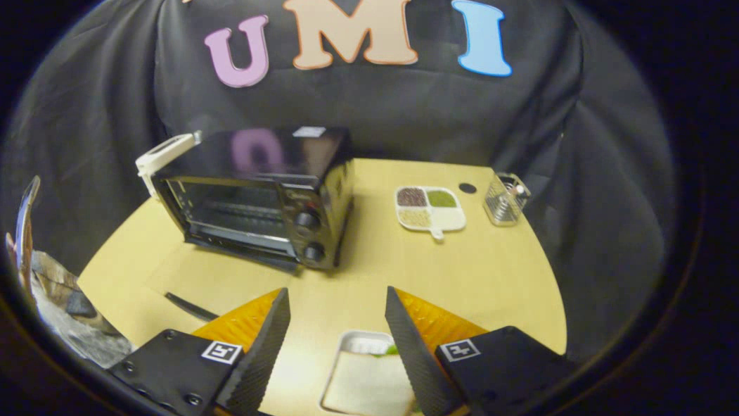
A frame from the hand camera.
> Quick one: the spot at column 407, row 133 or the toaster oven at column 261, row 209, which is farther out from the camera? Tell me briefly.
The spot at column 407, row 133 sits farther back.
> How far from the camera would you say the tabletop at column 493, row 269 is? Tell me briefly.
It's roughly 15.2 in from the lens.
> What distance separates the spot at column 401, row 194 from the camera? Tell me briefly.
Looks like 21.4 in.
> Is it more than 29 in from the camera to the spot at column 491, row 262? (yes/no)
No
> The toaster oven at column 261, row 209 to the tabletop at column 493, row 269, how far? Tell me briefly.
About 19.0 in.
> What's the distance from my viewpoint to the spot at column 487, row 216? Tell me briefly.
Around 20.3 in.
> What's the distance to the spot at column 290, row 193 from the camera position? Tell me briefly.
10.0 in or so.
